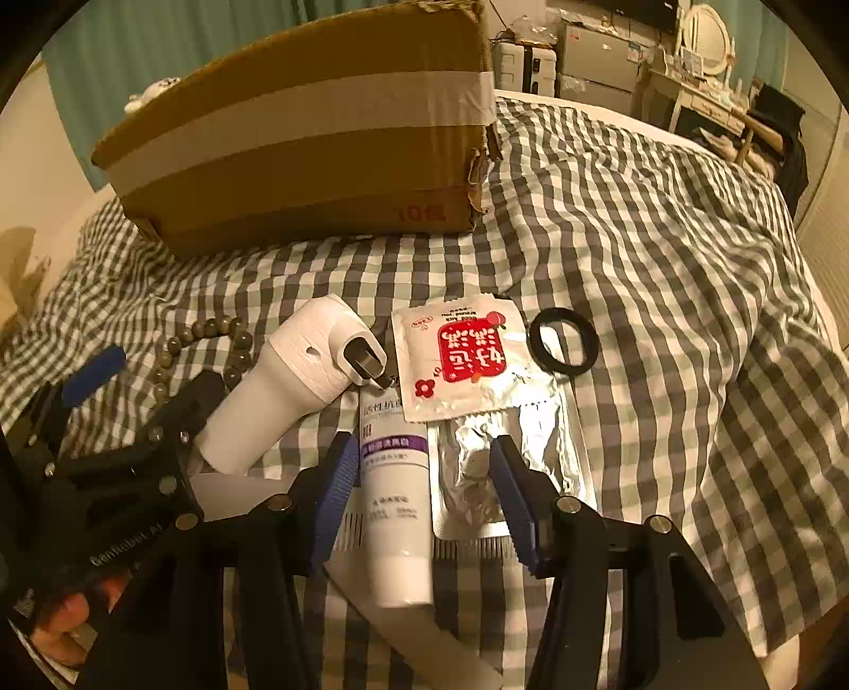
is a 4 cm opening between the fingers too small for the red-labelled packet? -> Yes.
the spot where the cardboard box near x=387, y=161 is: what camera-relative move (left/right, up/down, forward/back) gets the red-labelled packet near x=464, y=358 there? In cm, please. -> 3.7 left, then 10.0 up, then 0.4 back
